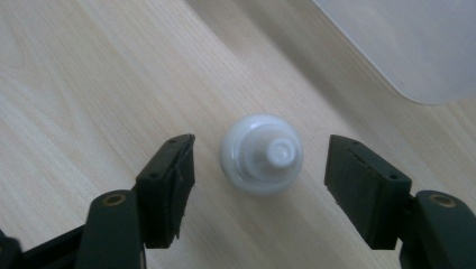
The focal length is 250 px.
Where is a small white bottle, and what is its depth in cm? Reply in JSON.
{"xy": [262, 145], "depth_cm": 13.8}
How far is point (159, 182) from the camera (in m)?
0.065
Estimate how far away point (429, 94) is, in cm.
14.2
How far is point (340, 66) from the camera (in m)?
0.142
